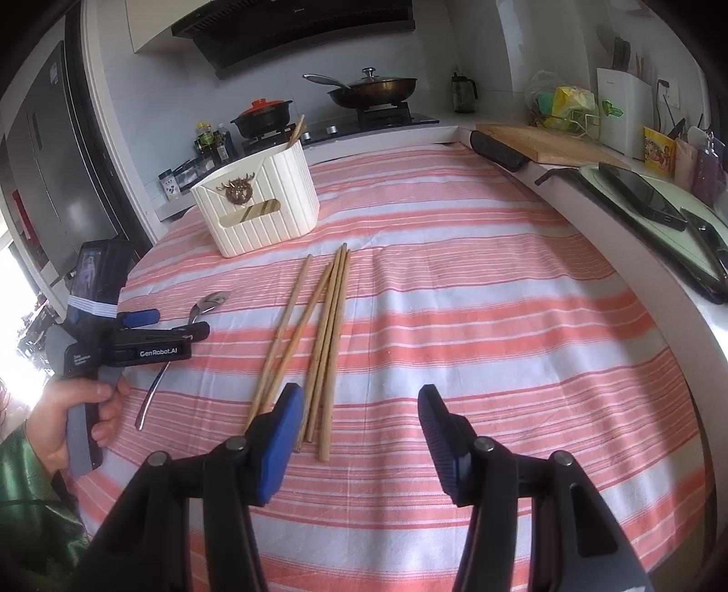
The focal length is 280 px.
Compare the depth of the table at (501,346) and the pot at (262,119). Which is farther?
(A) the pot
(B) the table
A
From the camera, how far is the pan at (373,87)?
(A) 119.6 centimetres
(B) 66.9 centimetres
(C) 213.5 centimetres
B
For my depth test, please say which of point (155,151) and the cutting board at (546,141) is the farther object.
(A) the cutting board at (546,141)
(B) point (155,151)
B
